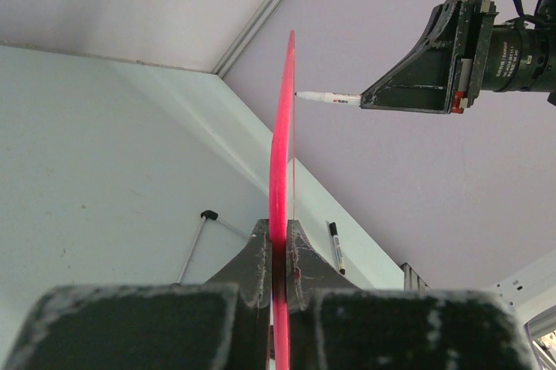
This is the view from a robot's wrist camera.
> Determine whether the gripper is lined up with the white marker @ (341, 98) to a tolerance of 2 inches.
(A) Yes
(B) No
B
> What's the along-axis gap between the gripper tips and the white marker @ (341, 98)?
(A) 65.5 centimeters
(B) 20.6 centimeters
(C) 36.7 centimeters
B
